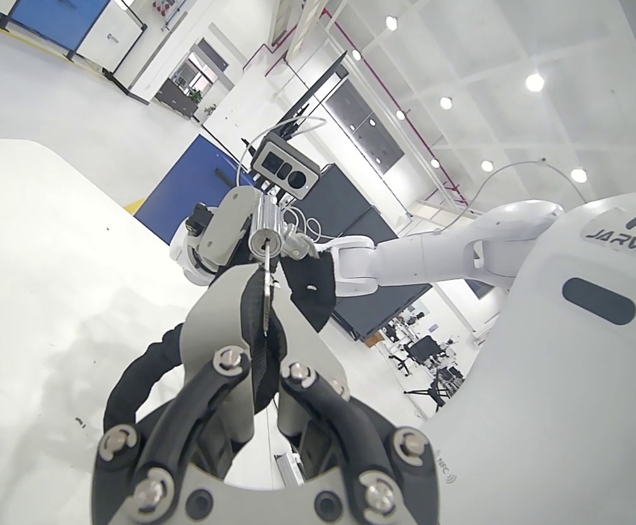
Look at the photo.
(1) Does the camera see pixel column 140, row 21 at a greater distance than the key at column 267, row 275?
Solution: Yes.
(2) quick q: pixel column 563, row 46 farther from cam than pixel column 488, row 53?
Solution: No.
(3) How far from the key at column 267, row 275 is pixel column 436, row 34, in metres? Reply in plain English.
Solution: Around 5.71 meters, point to point.
(4) Estimate the camera's range to pixel column 190, row 0. (Unit: metres) Reply in plain English.
Solution: The camera is 4.23 meters from pixel column 190, row 0.
(5) Which is the closer of the two, pixel column 62, row 369 or pixel column 436, row 34? Reply in plain English.
Solution: That's pixel column 62, row 369.
(6) camera to pixel column 107, row 83 distance pls
(Unit: metres) Reply in plain English.
Solution: It's roughly 4.37 meters from the lens.
